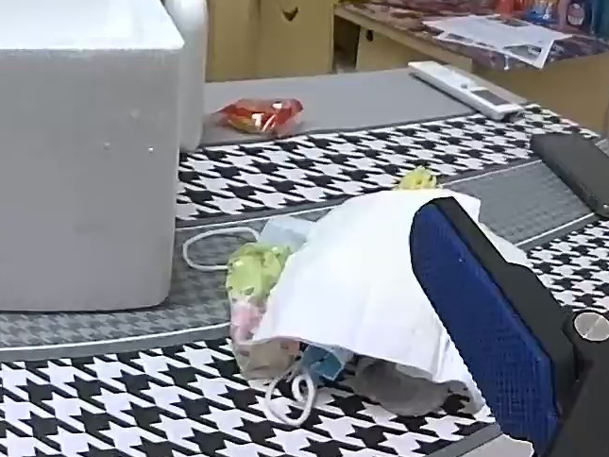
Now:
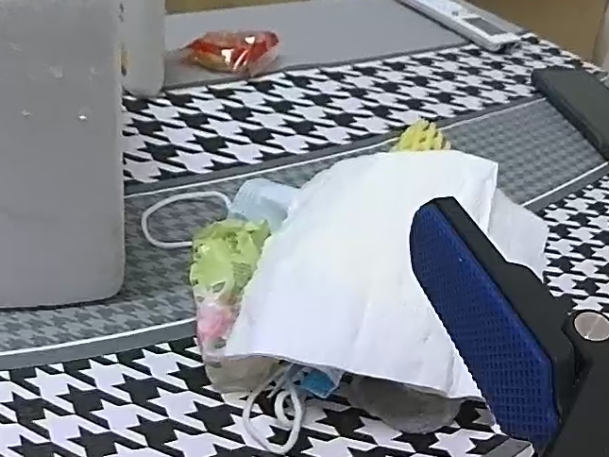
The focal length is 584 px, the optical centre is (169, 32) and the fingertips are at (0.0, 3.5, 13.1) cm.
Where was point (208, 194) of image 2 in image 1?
[239, 230]
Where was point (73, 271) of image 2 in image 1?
[127, 281]
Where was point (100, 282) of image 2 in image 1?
[148, 293]
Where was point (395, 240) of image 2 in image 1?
[393, 254]
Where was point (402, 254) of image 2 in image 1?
[403, 259]
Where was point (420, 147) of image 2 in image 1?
[418, 187]
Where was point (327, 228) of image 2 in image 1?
[339, 246]
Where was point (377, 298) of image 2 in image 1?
[376, 297]
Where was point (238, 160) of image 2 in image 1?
[265, 205]
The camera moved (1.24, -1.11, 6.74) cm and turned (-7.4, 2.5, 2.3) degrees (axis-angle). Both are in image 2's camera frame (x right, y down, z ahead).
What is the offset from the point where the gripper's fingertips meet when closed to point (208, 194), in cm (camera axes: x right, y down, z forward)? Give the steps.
Match in image 1: (239, 230)
Lens distortion: too large to triangulate
Depth by eye: about 34.1 cm
Right of the camera: about 2.3 cm
Down from the camera: about 9.8 cm
Offset = (right, down, depth) - fingertips = (2.3, 9.8, 34.1) - (0.0, 3.5, 13.1) = (2.3, 6.3, 21.0) cm
If I closed now, would that point be between the fingertips? no
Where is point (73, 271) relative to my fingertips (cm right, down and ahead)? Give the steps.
Match in image 1: (127, 281)
Lens distortion: significant, but it mostly cancels in the depth
Corrected for the turn = (127, 281) rotated by (7.4, -2.5, -2.3) degrees = (112, 199)
Shift in y = 199 - 271 = -72 px
Pixels from centre = 199 - 32 = 167 px
Depth = (focal length * move down - pixels from centre * move ahead) / shift = (584 * (-1.11) - 167 * 6.74) / (-72) = (-648.24 - 1125.58) / (-72) = -1773.82 / (-72) = 24.6 cm
Right of the camera: about -4.4 cm
Down from the camera: about 10.9 cm
Offset = (right, down, depth) - fingertips = (-4.4, 10.9, 24.6) - (0.0, 3.5, 13.1) = (-4.4, 7.4, 11.5) cm
If I closed now, would that point be between the fingertips? no
